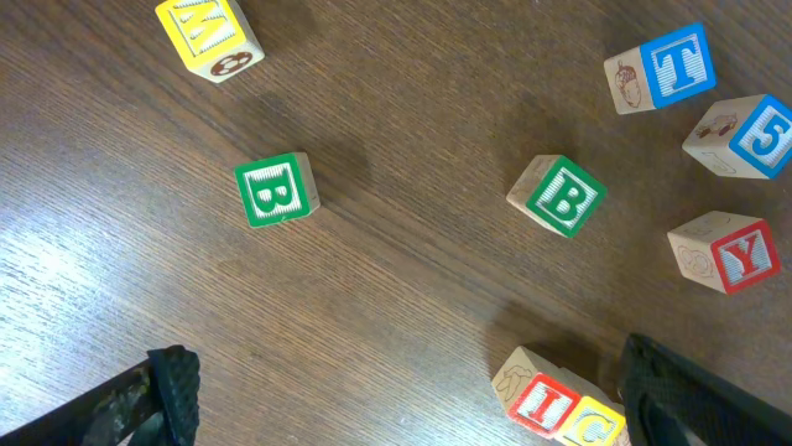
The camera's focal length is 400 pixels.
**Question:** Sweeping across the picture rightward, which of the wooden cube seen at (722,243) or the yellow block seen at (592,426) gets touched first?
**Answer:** the yellow block

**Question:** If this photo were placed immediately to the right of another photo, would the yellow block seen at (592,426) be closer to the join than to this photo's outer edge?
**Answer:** no

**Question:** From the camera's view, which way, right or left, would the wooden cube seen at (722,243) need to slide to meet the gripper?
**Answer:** left

